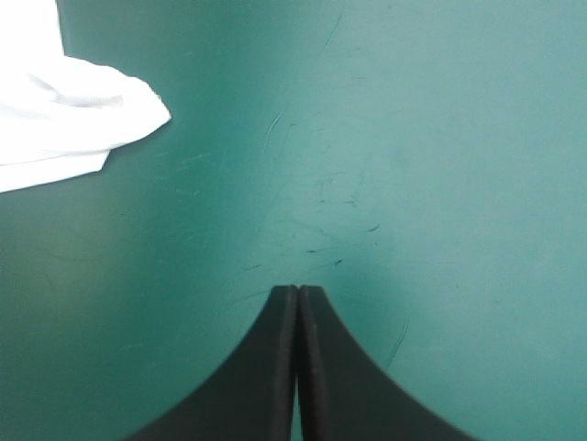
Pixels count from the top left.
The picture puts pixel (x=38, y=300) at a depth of thirty-three centimetres.
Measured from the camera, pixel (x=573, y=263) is twenty-eight centimetres away.
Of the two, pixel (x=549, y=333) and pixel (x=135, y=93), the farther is pixel (x=135, y=93).
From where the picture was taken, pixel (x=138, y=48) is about thirty-four centimetres away.
